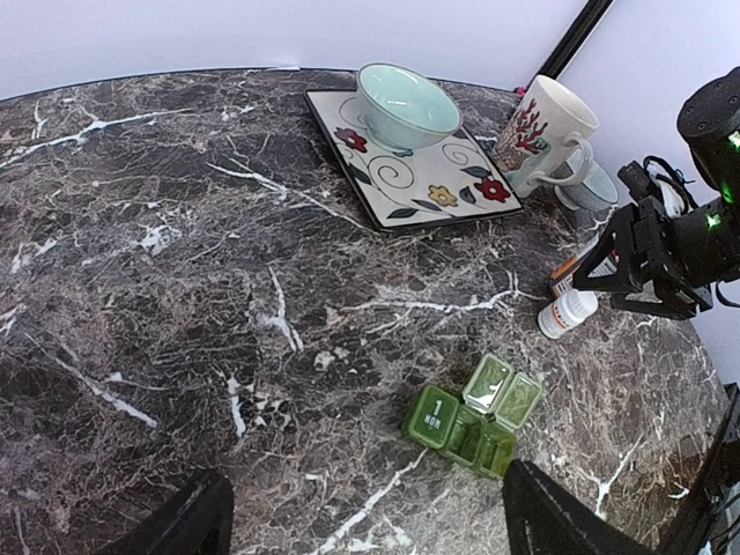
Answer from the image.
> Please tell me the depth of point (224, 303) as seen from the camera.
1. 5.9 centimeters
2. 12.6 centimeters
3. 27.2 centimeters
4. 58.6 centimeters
3
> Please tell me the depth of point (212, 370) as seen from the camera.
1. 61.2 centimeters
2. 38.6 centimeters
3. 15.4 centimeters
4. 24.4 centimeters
4
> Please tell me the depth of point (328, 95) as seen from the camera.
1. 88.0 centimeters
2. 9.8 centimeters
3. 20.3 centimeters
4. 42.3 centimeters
4
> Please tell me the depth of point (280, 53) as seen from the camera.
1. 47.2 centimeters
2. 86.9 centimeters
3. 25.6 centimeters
1
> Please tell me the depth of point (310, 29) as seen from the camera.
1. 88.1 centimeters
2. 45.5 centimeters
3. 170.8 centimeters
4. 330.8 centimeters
2
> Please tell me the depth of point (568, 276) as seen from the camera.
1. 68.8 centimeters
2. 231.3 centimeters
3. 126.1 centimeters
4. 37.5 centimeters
4
